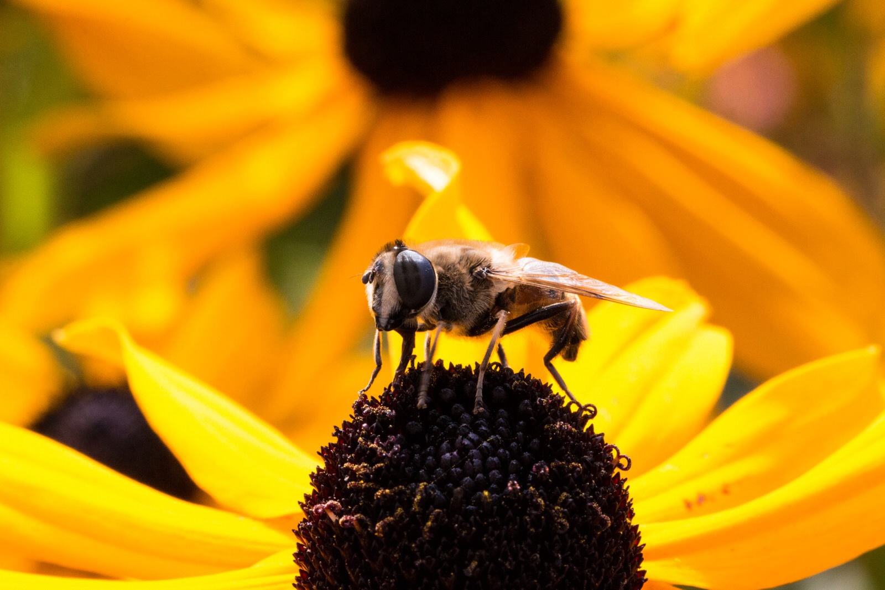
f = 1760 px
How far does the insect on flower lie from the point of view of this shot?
7.9 centimetres
